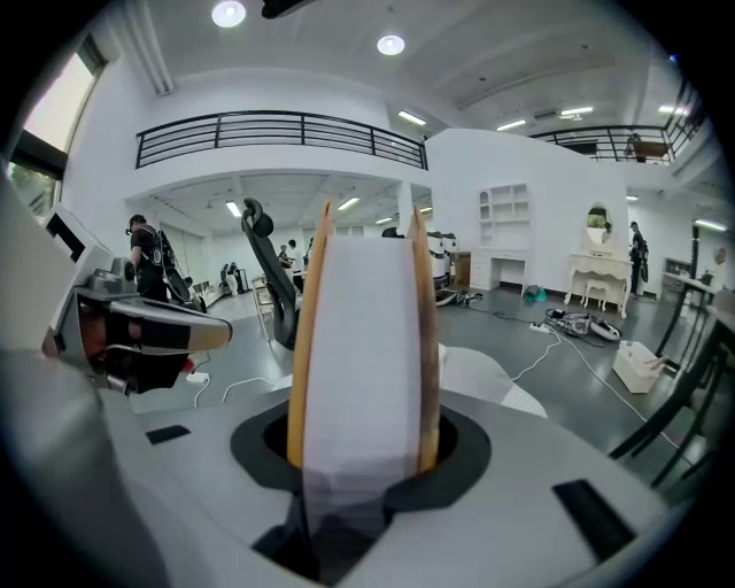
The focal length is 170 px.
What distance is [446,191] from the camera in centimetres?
341.6

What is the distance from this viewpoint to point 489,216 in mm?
2684

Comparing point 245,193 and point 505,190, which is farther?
point 245,193

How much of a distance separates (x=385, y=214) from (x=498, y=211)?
421.9 centimetres

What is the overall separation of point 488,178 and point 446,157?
1229mm

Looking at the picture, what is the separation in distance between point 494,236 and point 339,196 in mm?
4056

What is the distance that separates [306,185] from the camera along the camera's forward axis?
11.398ft

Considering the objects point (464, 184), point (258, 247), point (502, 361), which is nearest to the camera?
point (258, 247)

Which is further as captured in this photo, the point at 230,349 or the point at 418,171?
the point at 418,171

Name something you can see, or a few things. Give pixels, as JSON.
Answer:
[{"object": "book", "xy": [361, 343]}]

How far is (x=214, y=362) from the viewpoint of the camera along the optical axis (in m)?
1.341

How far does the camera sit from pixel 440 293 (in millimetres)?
2447

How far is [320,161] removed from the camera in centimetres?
255.6

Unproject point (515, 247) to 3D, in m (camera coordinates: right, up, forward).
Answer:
(2.746, 0.912, 2.490)

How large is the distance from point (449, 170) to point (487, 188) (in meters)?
1.121

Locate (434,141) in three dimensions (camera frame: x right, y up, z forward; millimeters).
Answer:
(1746, 3832, 3227)

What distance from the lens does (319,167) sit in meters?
2.576

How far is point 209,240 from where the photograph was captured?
204.19 inches
